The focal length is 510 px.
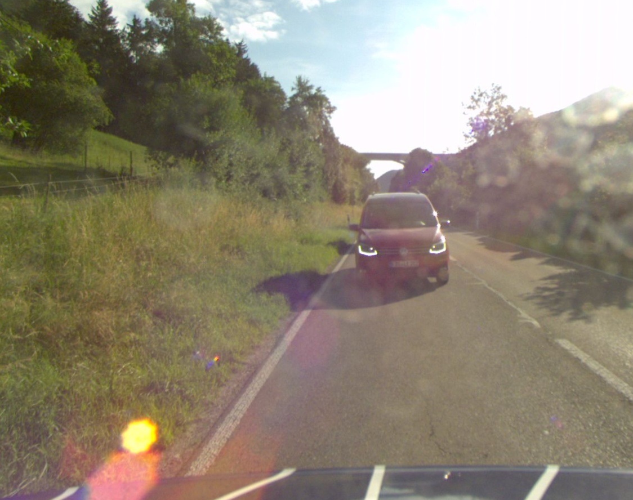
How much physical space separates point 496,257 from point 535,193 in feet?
45.9

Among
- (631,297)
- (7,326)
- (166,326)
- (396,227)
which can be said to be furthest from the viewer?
(396,227)

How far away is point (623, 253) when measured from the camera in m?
17.8

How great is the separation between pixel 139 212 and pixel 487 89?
137ft

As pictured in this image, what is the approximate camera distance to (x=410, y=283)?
34.2 feet

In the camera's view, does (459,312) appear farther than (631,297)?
No

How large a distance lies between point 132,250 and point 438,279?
5.56 m

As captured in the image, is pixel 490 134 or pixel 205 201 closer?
pixel 205 201

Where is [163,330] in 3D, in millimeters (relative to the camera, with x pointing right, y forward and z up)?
(-1832, 6700, -975)

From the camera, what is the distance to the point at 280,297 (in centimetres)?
901

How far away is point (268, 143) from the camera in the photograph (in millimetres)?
27807

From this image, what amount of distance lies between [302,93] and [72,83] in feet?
106

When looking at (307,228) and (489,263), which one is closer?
(489,263)

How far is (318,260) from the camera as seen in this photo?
45.2 ft

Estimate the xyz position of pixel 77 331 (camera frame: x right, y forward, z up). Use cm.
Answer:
(-254, 604, -86)

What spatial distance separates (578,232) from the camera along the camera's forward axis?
21095 millimetres

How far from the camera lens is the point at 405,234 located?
991 cm

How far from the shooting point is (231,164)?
21564mm

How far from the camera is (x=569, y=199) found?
2233cm

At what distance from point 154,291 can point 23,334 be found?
2.21 metres

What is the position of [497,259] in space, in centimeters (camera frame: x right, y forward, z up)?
(514, 1395, -27)

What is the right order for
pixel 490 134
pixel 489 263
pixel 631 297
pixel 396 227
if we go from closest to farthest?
1. pixel 631 297
2. pixel 396 227
3. pixel 489 263
4. pixel 490 134

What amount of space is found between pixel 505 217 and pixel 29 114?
33.7 meters
